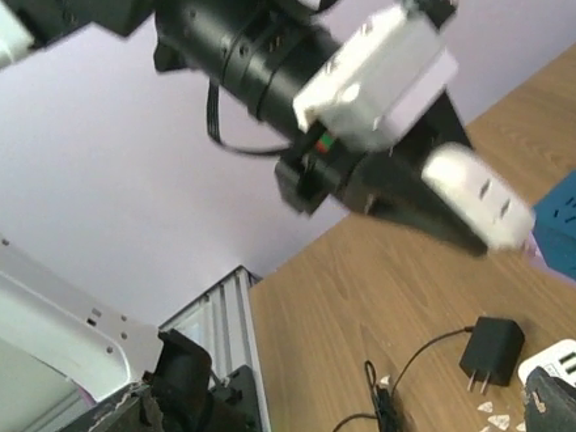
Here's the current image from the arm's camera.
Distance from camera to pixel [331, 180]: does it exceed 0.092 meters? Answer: yep
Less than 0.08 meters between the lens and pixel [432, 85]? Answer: nope
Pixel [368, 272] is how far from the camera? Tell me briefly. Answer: Estimated at 0.60 meters.
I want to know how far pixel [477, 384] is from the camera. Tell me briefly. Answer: I'd estimate 0.40 meters.
